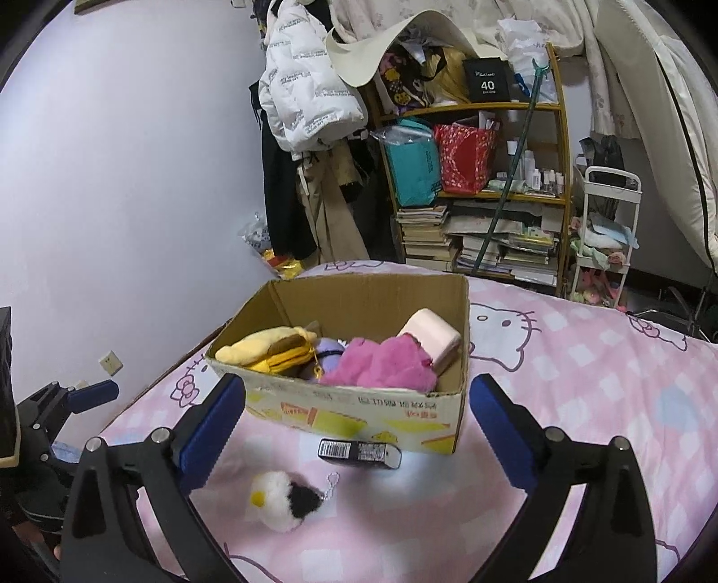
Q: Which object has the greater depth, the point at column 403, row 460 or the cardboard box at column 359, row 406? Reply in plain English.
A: The point at column 403, row 460, I'd say.
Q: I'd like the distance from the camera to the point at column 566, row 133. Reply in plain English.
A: 548 millimeters, roughly.
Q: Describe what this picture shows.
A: Black gripper fingers with blue pads reach over a bed with a pink Hello Kitty cover, where a box of soft items sits near a small black box and a fluffy keychain, with a cluttered shelf and hanging clothes behind.
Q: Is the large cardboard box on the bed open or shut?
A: Open
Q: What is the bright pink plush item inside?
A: A cardboard box
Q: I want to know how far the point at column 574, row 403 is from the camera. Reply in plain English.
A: Roughly 215 millimeters.
